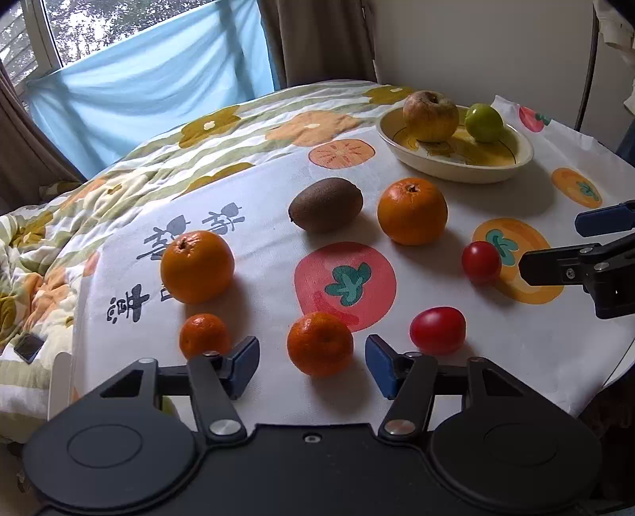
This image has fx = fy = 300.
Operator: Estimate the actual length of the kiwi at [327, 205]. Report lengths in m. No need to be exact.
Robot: 0.07 meters
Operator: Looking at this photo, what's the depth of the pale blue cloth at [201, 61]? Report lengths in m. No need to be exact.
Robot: 1.15 meters
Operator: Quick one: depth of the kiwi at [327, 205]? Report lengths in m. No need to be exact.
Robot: 0.24 meters
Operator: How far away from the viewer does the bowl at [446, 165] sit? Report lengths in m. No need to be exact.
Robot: 0.25 meters
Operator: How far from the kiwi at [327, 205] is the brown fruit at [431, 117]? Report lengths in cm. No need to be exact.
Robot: 18 centimeters
